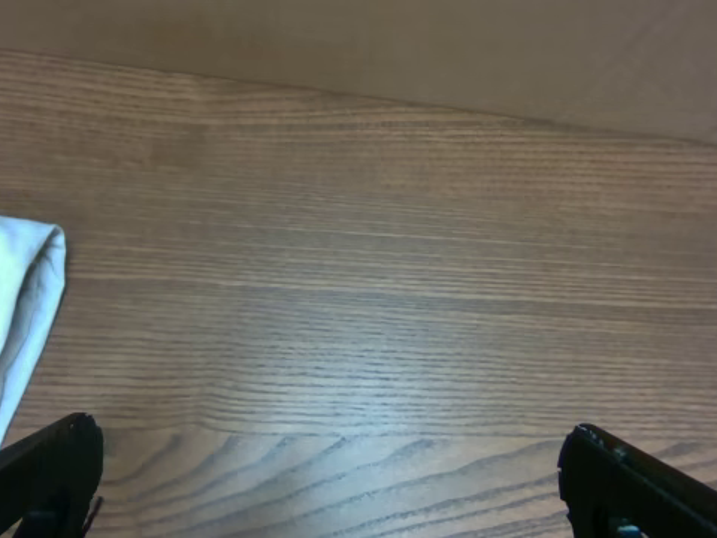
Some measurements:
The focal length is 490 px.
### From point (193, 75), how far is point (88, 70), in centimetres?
7.4

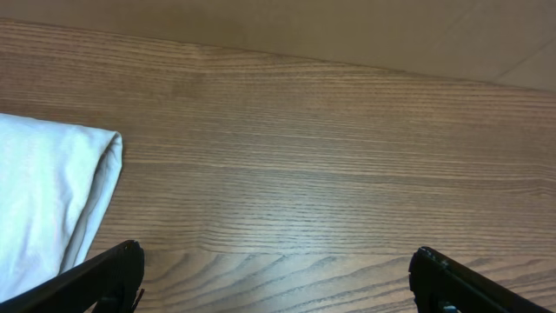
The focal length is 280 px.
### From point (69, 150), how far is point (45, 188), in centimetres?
3.4

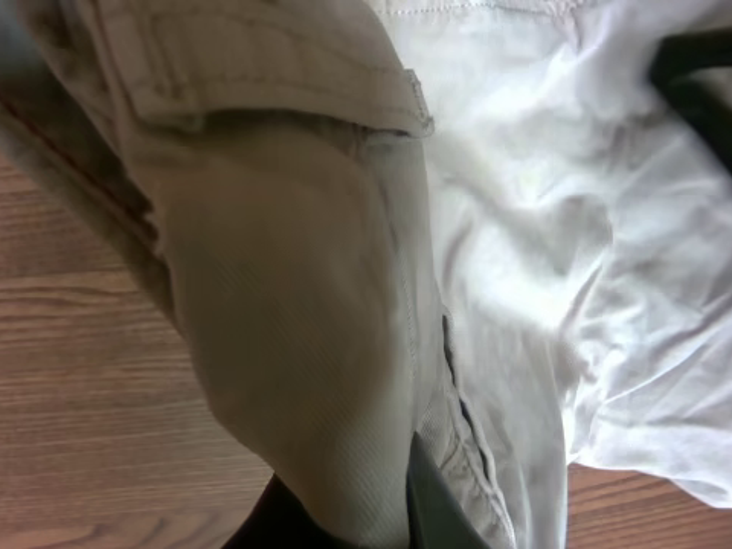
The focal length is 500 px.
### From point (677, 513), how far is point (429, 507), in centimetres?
35.5

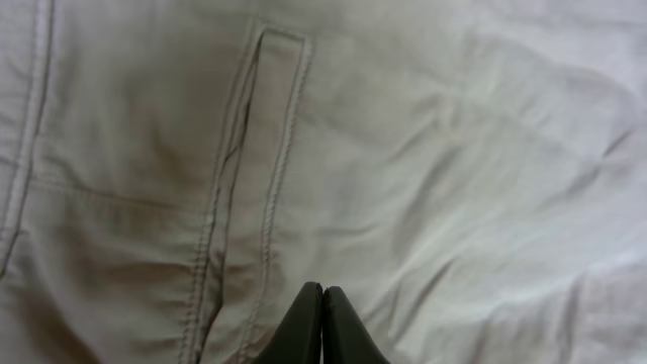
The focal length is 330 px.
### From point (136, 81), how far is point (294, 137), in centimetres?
6.5

